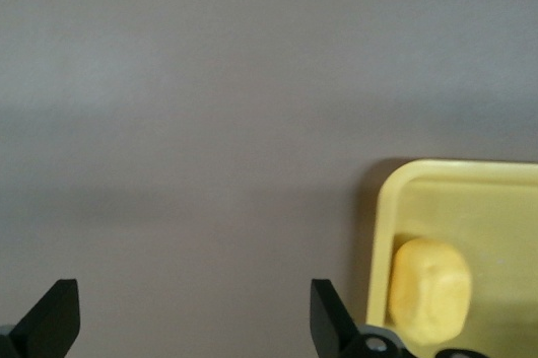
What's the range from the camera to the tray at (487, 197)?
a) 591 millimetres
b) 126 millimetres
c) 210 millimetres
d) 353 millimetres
d
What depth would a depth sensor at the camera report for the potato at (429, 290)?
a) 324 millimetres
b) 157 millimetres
a
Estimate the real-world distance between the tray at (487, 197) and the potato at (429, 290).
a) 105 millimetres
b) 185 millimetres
a
